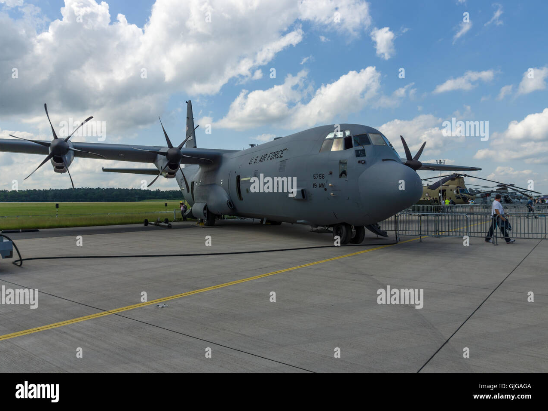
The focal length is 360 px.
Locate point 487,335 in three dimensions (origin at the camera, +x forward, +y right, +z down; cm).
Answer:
(449, 267, 162)

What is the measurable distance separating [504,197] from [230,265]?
134 feet

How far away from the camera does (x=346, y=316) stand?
5303 mm

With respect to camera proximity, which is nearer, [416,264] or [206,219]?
[416,264]

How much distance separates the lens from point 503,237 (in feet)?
45.5

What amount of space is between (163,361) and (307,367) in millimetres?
1524

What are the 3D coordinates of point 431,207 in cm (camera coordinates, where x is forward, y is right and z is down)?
(2912, 1280, 19)

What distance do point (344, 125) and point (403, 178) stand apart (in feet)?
10.9

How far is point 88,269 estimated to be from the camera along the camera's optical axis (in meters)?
9.12

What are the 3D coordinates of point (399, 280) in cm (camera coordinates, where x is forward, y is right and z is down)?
(761, 267, 159)

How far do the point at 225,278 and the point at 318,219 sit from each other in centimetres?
659

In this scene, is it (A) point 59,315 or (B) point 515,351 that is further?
(A) point 59,315

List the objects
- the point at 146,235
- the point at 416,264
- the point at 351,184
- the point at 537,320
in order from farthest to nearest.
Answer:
the point at 146,235
the point at 351,184
the point at 416,264
the point at 537,320

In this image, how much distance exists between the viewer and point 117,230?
2156 cm

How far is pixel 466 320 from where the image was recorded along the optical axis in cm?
504

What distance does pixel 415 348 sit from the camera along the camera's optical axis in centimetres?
410

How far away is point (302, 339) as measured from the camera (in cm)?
441

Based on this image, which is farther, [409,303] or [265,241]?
[265,241]

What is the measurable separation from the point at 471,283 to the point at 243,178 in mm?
13145

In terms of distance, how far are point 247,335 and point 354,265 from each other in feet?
17.7

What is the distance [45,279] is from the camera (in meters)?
8.01

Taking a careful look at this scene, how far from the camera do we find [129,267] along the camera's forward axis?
946 centimetres

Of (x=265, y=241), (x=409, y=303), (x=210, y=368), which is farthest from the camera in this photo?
(x=265, y=241)
